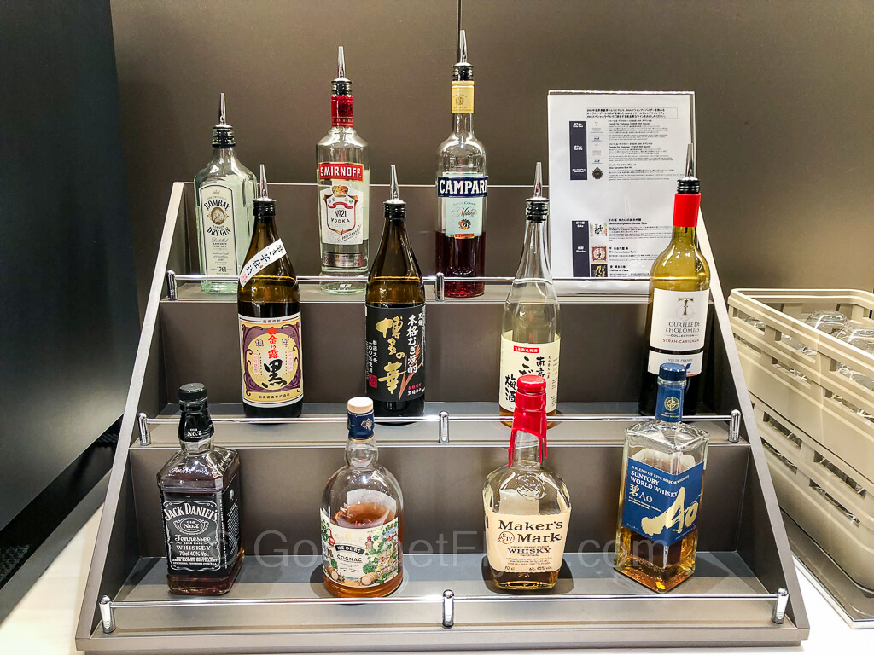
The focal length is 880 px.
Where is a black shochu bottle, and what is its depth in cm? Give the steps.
Pixel: (396, 320)
Endpoints: (393, 166), (396, 415)
Span in the image = √((396 − 393)² + (415 − 166)²) = 249 px
Physical span ≈ 32.7 cm
Depth = focal length × physical span / span in the image = 880 × 32.7 / 249 = 115.6 cm
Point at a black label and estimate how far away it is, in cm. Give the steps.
Pixel: (202, 530)
Endpoints: (177, 571), (235, 475)
Span in the image = √((235 − 177)² + (571 − 475)²) = 112 px
Physical span ≈ 13.3 cm
Depth = focal length × physical span / span in the image = 880 × 13.3 / 112 = 104.5 cm
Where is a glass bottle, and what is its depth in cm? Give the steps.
Pixel: (678, 301)
Endpoints: (651, 414), (690, 147)
Span in the image = √((690 − 651)² + (414 − 147)²) = 270 px
Physical span ≈ 34.7 cm
Depth = focal length × physical span / span in the image = 880 × 34.7 / 270 = 113.1 cm
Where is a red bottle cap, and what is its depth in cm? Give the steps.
Pixel: (530, 412)
Endpoints: (532, 375), (538, 460)
Span in the image = √((538 − 532)² + (460 − 375)²) = 85 px
Physical span ≈ 9.9 cm
Depth = focal length × physical span / span in the image = 880 × 9.9 / 85 = 102.5 cm
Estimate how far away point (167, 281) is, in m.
1.194
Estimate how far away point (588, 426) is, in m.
1.174
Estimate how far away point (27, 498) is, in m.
1.166
